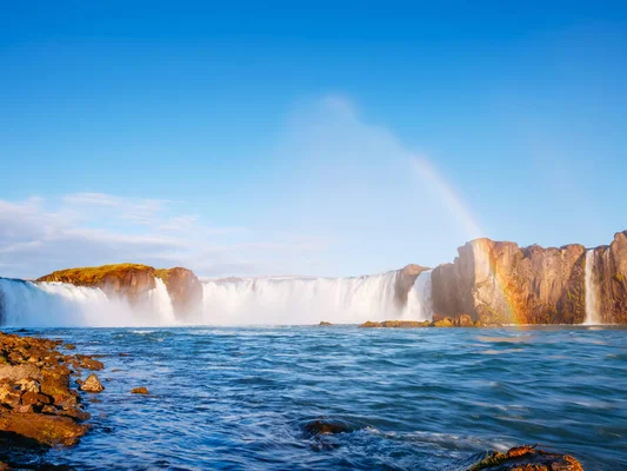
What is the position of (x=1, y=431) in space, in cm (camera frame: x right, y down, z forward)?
(-567, 356, 766)

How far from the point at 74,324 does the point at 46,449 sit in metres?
69.9

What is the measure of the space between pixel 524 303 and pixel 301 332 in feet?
142

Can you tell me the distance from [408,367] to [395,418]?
9.94 m

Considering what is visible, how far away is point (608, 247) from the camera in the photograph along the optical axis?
68.3m

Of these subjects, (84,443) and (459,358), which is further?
(459,358)

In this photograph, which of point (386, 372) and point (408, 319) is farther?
point (408, 319)

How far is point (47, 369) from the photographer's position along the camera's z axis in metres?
15.3

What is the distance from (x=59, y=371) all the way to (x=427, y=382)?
45.0 feet

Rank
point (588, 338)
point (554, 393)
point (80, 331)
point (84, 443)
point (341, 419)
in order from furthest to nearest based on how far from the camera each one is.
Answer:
point (80, 331) > point (588, 338) > point (554, 393) > point (341, 419) > point (84, 443)

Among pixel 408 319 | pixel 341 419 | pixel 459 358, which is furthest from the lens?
pixel 408 319

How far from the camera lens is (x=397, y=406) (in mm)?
12323

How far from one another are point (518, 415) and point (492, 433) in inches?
89.3

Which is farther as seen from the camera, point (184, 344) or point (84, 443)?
point (184, 344)

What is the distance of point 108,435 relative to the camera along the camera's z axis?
8780 millimetres

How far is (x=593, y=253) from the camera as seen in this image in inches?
2757

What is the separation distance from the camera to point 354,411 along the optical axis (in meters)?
11.6

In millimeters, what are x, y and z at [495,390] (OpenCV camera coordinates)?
(6278, 5345, 14855)

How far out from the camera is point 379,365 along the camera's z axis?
21.3 metres

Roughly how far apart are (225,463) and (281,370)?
487 inches

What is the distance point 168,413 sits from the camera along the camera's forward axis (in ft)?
35.9

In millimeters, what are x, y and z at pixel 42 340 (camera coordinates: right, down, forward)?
(-18060, 7048, 28199)

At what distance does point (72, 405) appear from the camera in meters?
10.8
